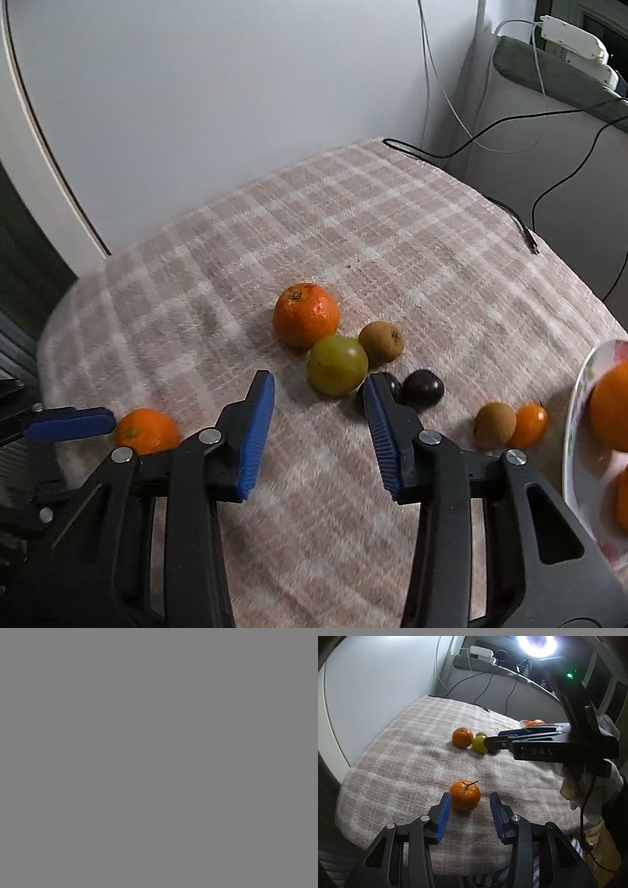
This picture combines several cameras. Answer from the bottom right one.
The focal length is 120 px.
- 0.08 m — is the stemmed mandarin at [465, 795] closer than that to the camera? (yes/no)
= no
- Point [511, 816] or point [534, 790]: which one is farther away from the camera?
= point [534, 790]
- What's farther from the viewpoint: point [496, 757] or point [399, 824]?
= point [496, 757]
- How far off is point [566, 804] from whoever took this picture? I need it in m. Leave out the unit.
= 0.193
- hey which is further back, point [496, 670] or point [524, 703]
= point [524, 703]
